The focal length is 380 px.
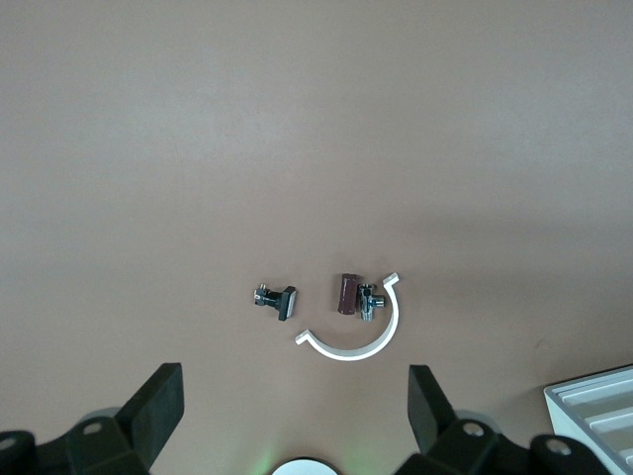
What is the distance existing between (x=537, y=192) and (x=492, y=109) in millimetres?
147

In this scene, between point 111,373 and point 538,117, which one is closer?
point 538,117

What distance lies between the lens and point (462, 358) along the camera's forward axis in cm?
64.7

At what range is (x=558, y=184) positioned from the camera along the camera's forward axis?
0.585m

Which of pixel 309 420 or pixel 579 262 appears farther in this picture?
pixel 309 420

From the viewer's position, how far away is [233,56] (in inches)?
22.52

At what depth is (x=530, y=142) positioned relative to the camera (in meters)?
0.576

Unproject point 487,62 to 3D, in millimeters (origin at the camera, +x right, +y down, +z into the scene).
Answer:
(246, -262, 558)

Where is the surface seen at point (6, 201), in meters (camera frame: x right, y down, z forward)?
(-0.519, -0.067, 0.630)

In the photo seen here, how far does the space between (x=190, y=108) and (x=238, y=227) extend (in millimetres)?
197

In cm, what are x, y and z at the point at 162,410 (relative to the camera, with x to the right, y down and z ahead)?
(-5.4, 5.8, 13.2)

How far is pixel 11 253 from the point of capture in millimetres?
647

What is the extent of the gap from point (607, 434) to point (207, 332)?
0.631m

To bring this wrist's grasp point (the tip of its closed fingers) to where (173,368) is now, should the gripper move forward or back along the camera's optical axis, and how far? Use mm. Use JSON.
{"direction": "back", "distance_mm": 20}

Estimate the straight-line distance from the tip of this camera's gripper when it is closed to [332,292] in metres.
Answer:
0.472

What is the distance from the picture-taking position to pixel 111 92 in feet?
1.935

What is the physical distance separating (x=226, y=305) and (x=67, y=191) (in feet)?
1.044

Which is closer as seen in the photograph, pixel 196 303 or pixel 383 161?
pixel 383 161

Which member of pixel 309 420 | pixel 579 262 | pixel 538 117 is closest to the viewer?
pixel 538 117

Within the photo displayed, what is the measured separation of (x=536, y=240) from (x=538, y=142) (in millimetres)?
153

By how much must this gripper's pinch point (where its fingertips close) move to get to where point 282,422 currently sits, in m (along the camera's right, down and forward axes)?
(-0.057, 0.261, 0.521)

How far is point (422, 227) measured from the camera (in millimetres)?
608

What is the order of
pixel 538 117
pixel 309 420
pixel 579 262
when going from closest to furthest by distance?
pixel 538 117
pixel 579 262
pixel 309 420

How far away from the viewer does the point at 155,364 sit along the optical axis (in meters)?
0.675

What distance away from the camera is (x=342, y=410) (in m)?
0.675

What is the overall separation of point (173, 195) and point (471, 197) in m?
0.472

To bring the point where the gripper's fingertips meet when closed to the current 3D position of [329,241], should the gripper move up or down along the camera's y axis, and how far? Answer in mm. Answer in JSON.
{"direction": "up", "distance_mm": 62}
